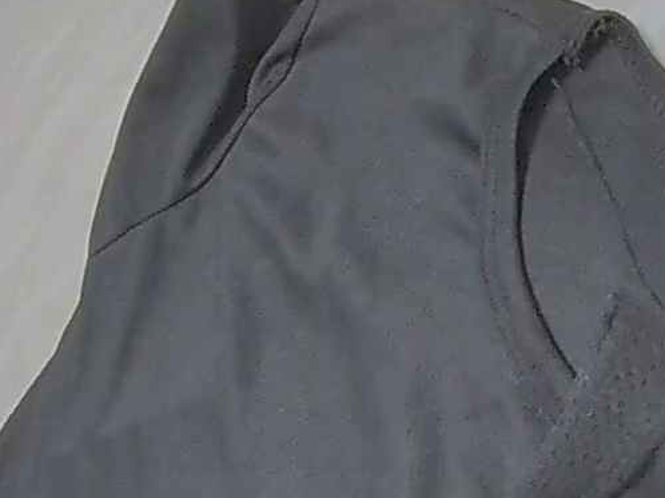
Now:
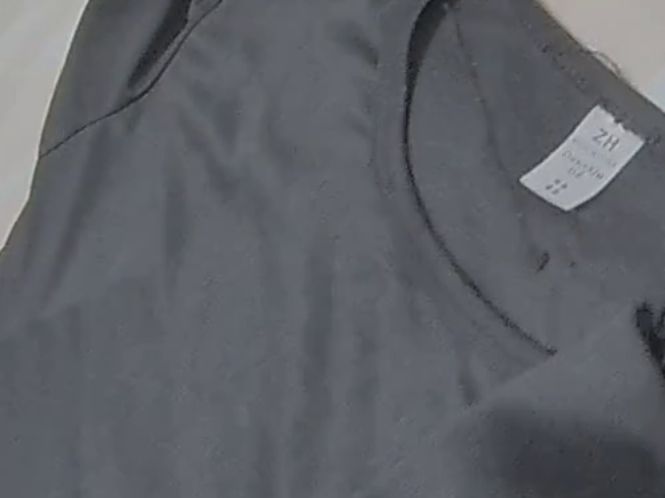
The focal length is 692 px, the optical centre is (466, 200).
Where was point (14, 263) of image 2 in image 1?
[67, 372]
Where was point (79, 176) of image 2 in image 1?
[135, 278]
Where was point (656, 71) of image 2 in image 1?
out of view
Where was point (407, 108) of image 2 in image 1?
[521, 208]
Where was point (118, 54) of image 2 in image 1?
[172, 141]
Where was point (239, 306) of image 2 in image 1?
[328, 443]
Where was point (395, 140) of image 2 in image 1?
[509, 248]
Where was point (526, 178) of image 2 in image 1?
out of view
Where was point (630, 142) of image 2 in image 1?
out of view
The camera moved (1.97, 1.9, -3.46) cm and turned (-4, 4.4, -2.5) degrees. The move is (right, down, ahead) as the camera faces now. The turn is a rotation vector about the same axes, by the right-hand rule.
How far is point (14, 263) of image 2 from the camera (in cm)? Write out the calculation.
In image 1: (67, 372)
Lens distortion: too large to triangulate
Estimated depth ≈ 31.4 cm
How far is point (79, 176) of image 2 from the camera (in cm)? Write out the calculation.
In image 1: (135, 278)
Lens distortion: too large to triangulate
Estimated depth ≈ 31.0 cm
